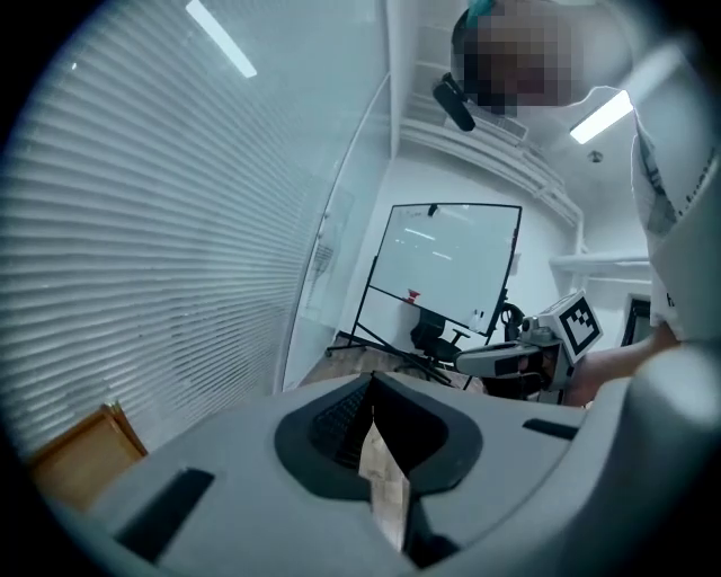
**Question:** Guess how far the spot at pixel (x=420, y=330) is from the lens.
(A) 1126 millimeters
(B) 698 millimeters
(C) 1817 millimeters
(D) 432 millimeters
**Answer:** (C) 1817 millimeters

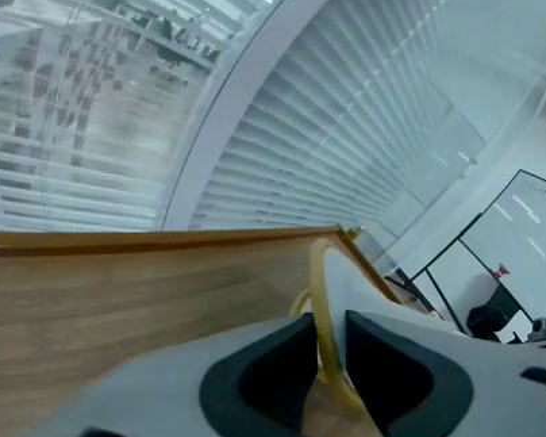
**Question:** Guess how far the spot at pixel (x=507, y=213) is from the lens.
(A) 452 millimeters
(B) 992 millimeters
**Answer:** (B) 992 millimeters

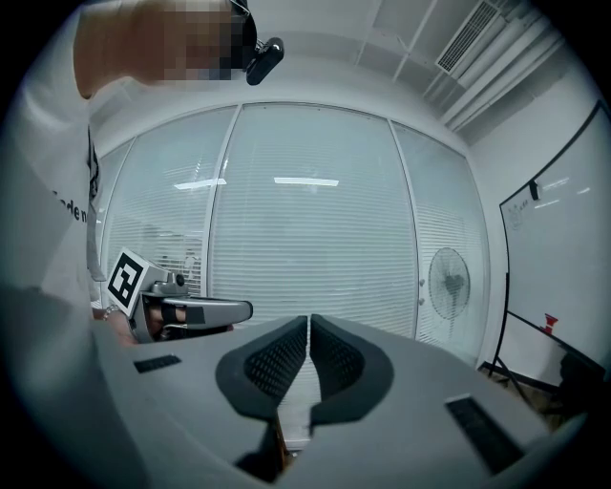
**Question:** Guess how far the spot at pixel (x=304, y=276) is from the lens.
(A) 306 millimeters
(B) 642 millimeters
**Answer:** (B) 642 millimeters

